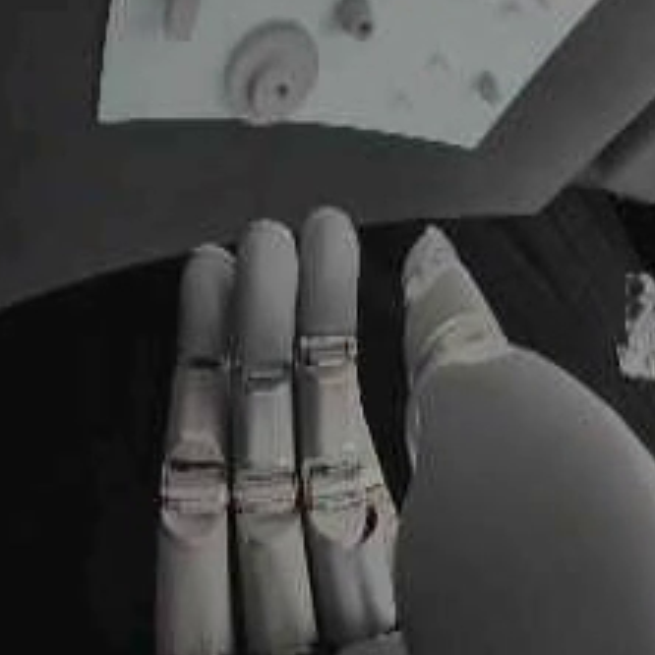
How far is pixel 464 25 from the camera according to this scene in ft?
0.909

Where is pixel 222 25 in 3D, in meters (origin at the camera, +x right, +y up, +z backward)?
(-0.066, 0.134, -0.206)

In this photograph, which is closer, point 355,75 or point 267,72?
point 267,72

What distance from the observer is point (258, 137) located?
0.296m

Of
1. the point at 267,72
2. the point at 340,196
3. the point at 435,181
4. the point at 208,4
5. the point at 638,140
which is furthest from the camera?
the point at 638,140

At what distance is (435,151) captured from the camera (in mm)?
428

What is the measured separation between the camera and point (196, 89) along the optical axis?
0.232m

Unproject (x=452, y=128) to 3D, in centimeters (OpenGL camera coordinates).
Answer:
(12.3, 17.2, -39.1)

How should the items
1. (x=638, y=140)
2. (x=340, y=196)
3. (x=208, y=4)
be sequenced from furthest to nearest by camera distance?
(x=638, y=140), (x=340, y=196), (x=208, y=4)

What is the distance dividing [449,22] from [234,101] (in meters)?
0.168

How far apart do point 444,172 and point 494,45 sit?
6.79 inches

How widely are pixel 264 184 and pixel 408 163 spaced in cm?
16.8

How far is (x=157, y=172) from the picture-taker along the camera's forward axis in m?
0.271

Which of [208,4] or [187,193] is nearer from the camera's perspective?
[208,4]

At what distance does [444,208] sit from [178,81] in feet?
1.377

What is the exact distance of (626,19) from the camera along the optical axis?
1.084 feet

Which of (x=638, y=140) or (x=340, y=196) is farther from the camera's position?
(x=638, y=140)

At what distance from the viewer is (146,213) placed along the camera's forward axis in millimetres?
292

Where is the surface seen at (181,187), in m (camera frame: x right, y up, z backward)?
(-0.112, 0.084, -0.293)

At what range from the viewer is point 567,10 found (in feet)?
0.952

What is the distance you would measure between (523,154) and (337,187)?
1.046ft

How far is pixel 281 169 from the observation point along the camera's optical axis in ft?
1.111

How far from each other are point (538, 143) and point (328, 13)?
0.428 meters
